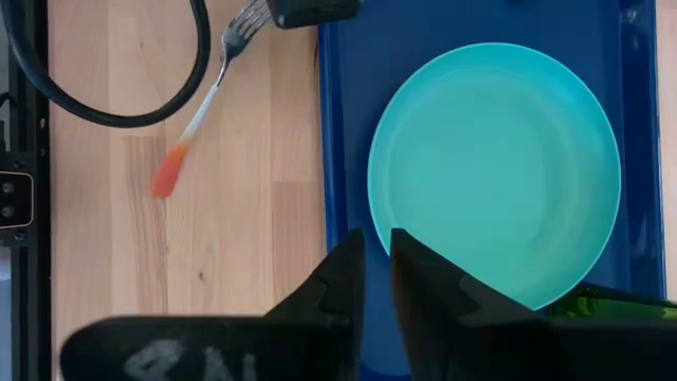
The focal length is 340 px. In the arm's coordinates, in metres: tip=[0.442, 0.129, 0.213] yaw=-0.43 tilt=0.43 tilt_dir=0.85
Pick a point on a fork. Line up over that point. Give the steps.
Fork: pixel (234, 35)
Spot straight below the gripper: (319, 220)
Offset right in the image: about -0.081 m
Offset up in the image: about 0.170 m
Image right, in the arm's axes = (cos(yaw), sin(yaw)) = (cos(-0.43), sin(-0.43)) = (0.909, -0.417)
Image up, in the arm's axes = (-sin(yaw), cos(yaw)) = (0.417, 0.909)
Move = offset right * image right + offset up * image up = -0.081 * (0.909, -0.417) + 0.170 * (0.417, 0.909) = (-0.003, 0.188) m
Target = tip + move = (0.442, 0.129) + (-0.003, 0.188) = (0.439, 0.317) m
Length of the move = sqrt((-0.003)^2 + 0.188^2) = 0.188 m
Lined up before the move (within 0.02 m)? 0.188 >= 0.02, so no
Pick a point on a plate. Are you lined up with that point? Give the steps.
Plate: pixel (494, 179)
Spot straight below the gripper: (319, 220)
Offset right in the image: about 0.179 m
Offset up in the image: about 0.041 m
Image right, in the arm's axes = (cos(yaw), sin(yaw)) = (cos(-0.43), sin(-0.43)) = (0.909, -0.417)
Image up, in the arm's axes = (-sin(yaw), cos(yaw)) = (0.417, 0.909)
Move = offset right * image right + offset up * image up = 0.179 * (0.909, -0.417) + 0.041 * (0.417, 0.909) = (0.180, -0.037) m
Target = tip + move = (0.442, 0.129) + (0.180, -0.037) = (0.622, 0.092) m
Length of the move = sqrt(0.180^2 + (-0.037)^2) = 0.184 m
Lined up (within 0.02 m)? 0.184 >= 0.02, so no
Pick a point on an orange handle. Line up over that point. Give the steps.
Orange handle: pixel (165, 178)
Spot straight below the gripper: (319, 220)
Offset right in the image: about -0.141 m
Offset up in the image: about 0.038 m
Image right, in the arm's axes = (cos(yaw), sin(yaw)) = (cos(-0.43), sin(-0.43)) = (0.909, -0.417)
Image up, in the arm's axes = (-sin(yaw), cos(yaw)) = (0.417, 0.909)
Move = offset right * image right + offset up * image up = -0.141 * (0.909, -0.417) + 0.038 * (0.417, 0.909) = (-0.112, 0.093) m
Target = tip + move = (0.442, 0.129) + (-0.112, 0.093) = (0.330, 0.222) m
Length of the move = sqrt((-0.112)^2 + 0.093^2) = 0.146 m
Lined up before the move (within 0.02 m)? 0.146 >= 0.02, so no
